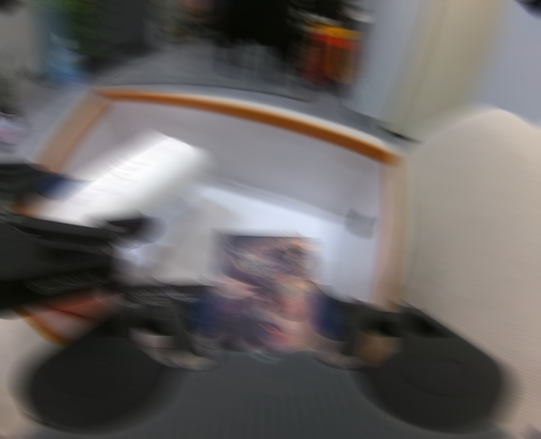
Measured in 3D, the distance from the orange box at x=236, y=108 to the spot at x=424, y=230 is 252 mm.
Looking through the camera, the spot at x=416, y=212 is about 297 mm away.
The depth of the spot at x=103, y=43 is 1710 mm.
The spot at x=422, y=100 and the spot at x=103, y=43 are 3051 mm apart.
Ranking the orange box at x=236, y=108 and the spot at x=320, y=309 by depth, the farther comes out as the orange box at x=236, y=108.
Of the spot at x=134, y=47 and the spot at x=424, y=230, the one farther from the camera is the spot at x=134, y=47.
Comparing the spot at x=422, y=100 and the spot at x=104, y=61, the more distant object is the spot at x=104, y=61.
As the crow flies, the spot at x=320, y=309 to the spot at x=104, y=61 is 3176 mm.
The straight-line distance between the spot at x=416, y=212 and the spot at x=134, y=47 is 3486 mm.
